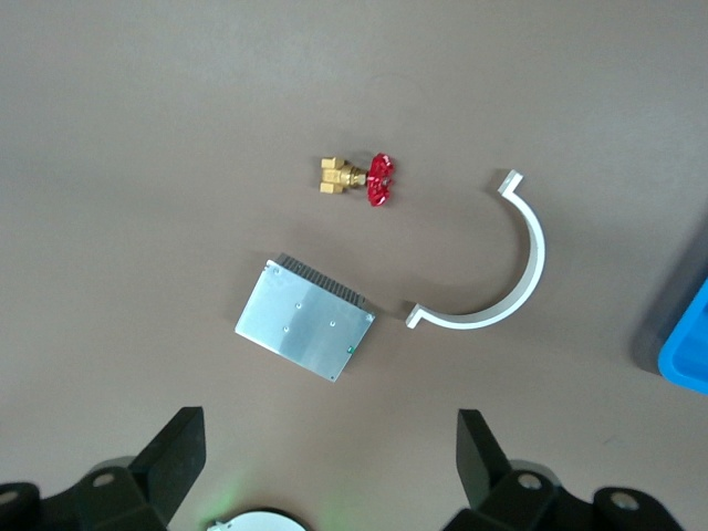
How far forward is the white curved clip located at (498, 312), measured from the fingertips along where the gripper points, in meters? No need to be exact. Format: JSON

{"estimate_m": 0.31}

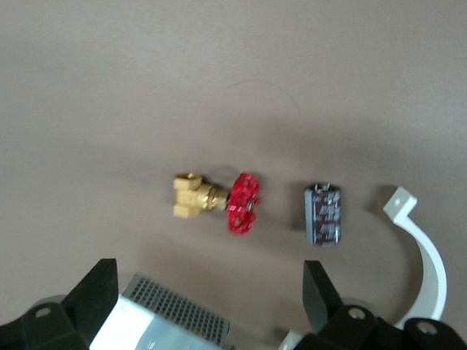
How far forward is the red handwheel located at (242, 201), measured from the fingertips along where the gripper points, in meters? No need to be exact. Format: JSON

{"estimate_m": 0.08}

